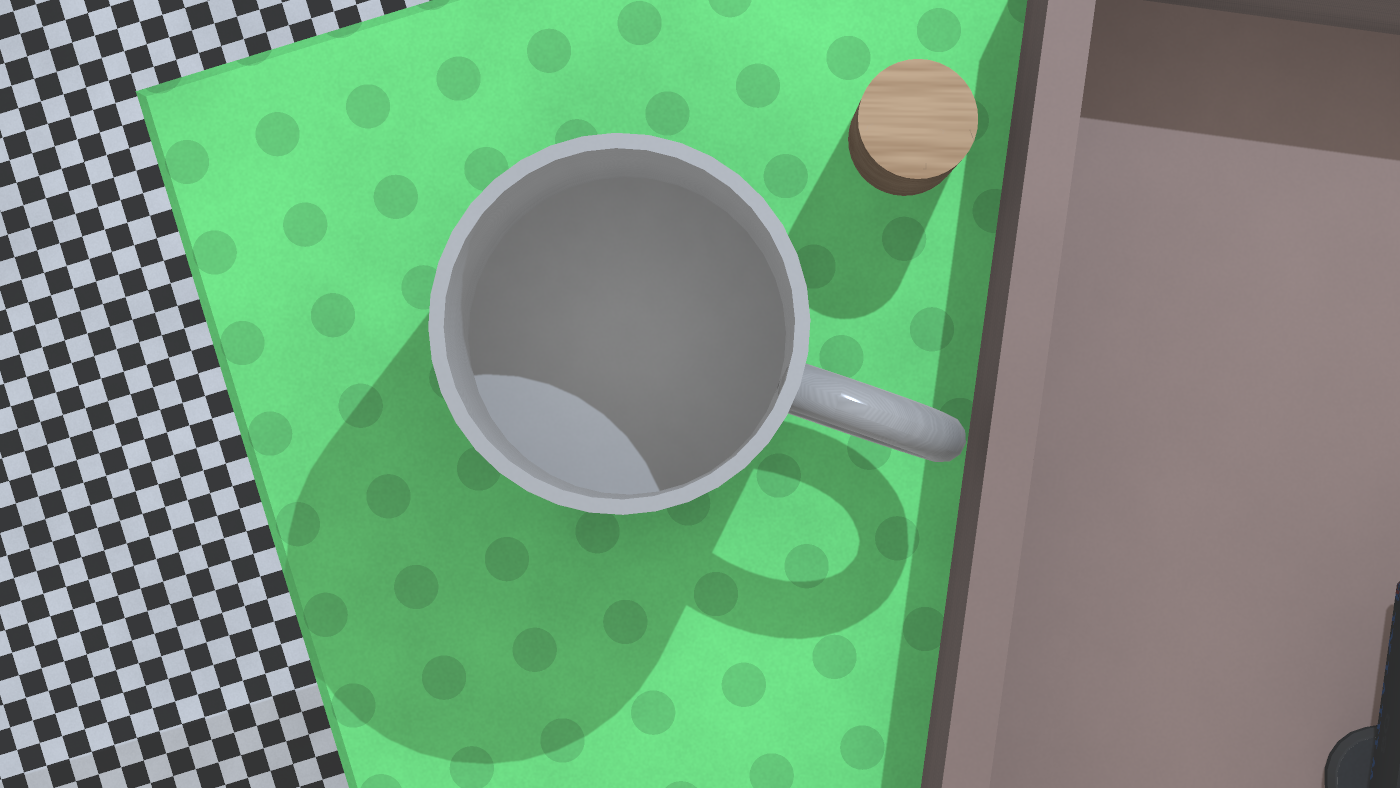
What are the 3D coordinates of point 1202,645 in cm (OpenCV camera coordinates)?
(10.9, 5.4, 102.1)

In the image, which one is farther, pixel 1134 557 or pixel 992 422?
pixel 1134 557

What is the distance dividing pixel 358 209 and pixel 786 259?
13.8 cm

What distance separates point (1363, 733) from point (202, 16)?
0.867 metres

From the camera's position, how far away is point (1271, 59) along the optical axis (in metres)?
1.022

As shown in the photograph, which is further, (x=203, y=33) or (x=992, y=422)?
(x=203, y=33)

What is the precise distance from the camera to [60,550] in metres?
1.782

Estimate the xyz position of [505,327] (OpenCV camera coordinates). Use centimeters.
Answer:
(-4.2, -1.4, 102.0)

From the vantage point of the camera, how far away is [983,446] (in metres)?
0.964

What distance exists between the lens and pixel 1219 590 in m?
1.021

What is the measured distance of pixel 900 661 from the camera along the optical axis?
3.358 ft

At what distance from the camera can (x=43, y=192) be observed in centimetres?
178.4

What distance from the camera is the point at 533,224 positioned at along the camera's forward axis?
1021 mm

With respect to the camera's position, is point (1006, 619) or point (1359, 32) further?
point (1359, 32)

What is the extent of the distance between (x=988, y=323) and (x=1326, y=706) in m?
0.112

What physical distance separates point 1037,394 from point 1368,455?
0.348 feet

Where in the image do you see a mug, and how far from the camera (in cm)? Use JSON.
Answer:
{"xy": [638, 330], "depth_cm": 102.0}

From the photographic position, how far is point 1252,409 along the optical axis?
1.021 meters
